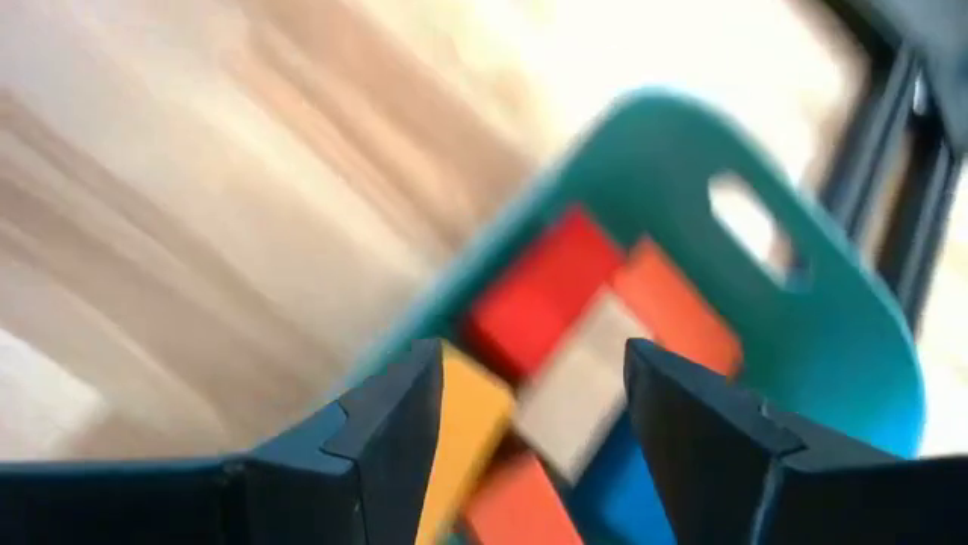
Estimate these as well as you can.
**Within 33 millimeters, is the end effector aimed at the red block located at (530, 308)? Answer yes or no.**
yes

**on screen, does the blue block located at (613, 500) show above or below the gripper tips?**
The blue block located at (613, 500) appears below the gripper tips in the 2D image.

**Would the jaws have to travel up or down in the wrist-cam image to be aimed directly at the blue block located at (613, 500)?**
For the fingers to point right at the blue block located at (613, 500), the wrist-cam view says move down.

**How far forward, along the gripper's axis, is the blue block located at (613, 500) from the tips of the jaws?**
Ignoring sideways offset, the blue block located at (613, 500) is ahead of the fingertips along the gripper's axis by 34 millimeters.

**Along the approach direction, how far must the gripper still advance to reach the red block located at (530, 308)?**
Looking down the gripper's axis, the fingertips are behind the red block located at (530, 308) by 56 millimeters.

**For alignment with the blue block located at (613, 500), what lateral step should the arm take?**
Compared with the fingertips, the blue block located at (613, 500) sits off to the side by 30 millimeters right.

